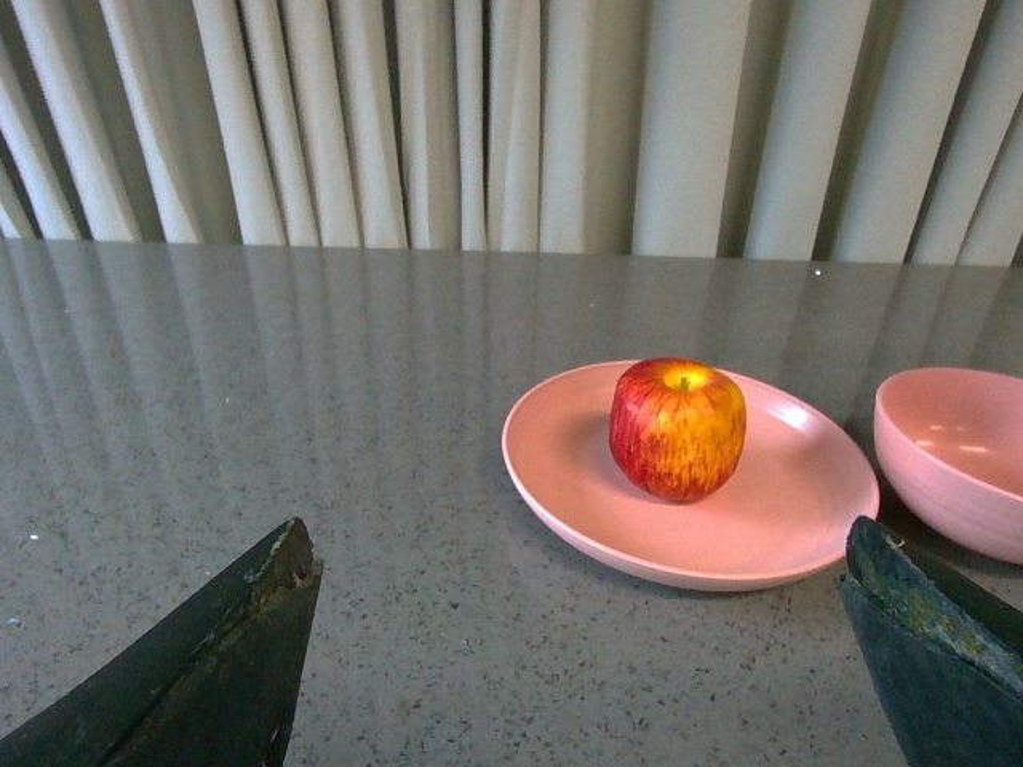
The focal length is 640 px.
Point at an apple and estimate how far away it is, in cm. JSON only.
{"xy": [680, 429], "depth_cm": 30.4}
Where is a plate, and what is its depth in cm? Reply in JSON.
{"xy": [552, 504], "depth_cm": 32.4}
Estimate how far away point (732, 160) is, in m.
0.691
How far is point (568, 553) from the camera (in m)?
0.309
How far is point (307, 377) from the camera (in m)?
0.465
